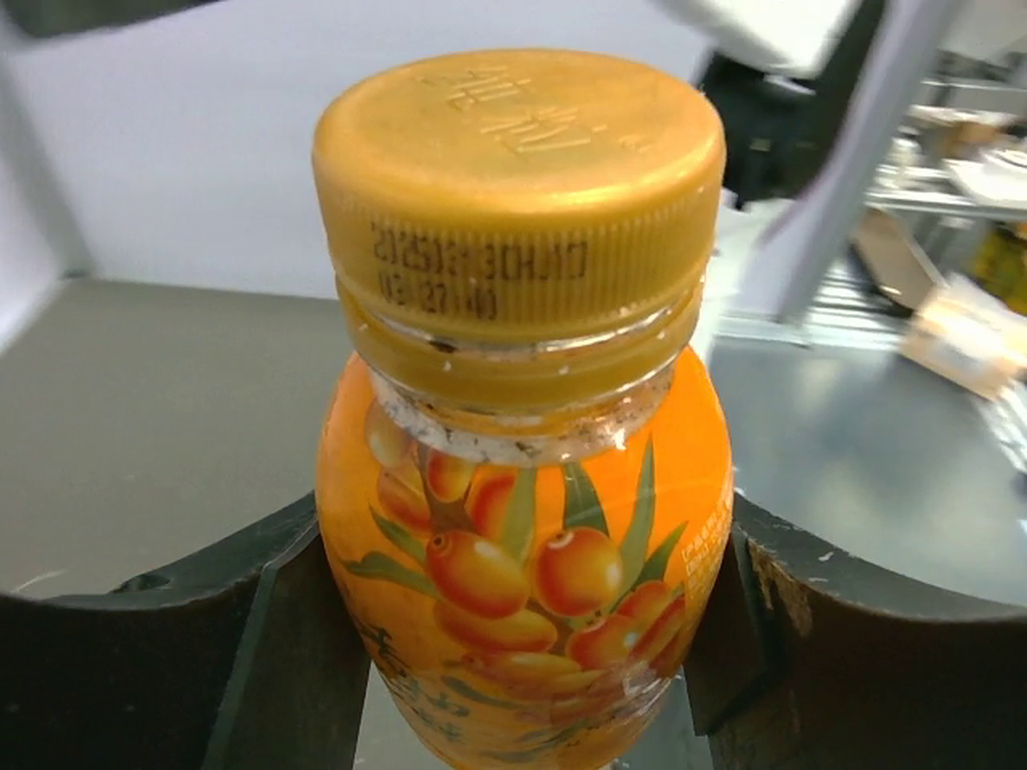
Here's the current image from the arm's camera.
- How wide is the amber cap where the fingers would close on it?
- 38 mm.
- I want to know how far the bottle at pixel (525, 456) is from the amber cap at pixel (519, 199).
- 30 mm.
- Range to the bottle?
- 71 mm.
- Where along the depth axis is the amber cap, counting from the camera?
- 51 mm.
